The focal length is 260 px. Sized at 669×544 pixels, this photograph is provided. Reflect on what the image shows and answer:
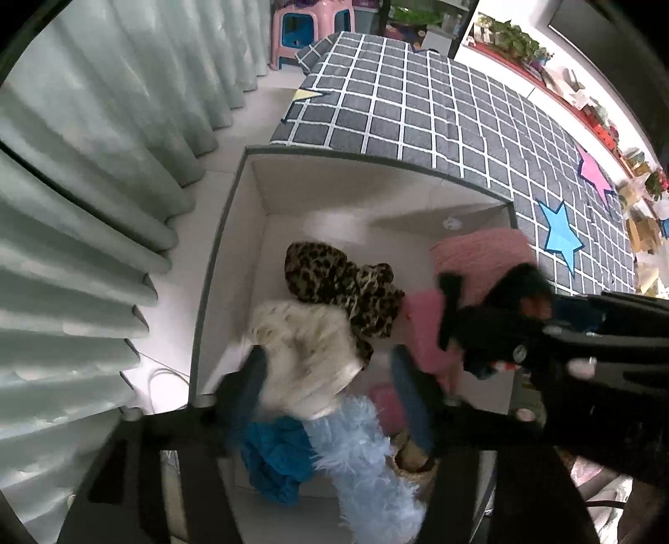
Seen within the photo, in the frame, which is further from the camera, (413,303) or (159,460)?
(413,303)

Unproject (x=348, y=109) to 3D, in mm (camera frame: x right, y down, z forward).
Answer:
(26, -225, 274)

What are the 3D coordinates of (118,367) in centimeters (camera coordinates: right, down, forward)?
(-69.2, 26.9, 60.2)

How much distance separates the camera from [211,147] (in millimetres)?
847

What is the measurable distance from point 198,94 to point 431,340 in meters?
0.983

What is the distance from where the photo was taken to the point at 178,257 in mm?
786

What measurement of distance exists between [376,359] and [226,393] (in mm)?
161

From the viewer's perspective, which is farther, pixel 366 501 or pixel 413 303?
pixel 413 303

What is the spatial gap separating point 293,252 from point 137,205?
27.12 inches

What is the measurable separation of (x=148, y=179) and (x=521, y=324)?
82.7cm

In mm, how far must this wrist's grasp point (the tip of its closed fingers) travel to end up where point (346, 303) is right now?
63

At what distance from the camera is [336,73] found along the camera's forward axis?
0.289 meters

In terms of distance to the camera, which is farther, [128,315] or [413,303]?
[128,315]

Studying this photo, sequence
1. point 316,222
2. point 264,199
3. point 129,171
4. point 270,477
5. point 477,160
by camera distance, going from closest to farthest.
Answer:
point 270,477 < point 264,199 < point 316,222 < point 477,160 < point 129,171

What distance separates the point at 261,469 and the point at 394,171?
0.243m

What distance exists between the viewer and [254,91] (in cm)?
95.5

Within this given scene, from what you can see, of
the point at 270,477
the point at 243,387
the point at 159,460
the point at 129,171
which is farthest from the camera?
the point at 129,171

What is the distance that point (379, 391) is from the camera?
20.1 cm

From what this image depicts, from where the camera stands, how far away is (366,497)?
12.8 cm

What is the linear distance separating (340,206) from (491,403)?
204 mm

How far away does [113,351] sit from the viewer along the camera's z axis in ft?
1.936

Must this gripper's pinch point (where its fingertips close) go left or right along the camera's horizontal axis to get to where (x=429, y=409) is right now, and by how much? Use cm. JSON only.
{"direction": "right", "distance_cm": 3.4}

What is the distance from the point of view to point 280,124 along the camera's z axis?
268 mm

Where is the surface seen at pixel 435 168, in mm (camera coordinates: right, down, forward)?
(127, -139, 264)

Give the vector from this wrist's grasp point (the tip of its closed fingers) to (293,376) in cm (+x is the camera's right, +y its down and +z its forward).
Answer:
(-2.2, 2.4, 2.8)

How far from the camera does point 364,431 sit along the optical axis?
158 mm

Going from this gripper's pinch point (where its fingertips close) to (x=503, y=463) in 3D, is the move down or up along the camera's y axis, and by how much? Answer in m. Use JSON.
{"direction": "down", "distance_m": 0.018}
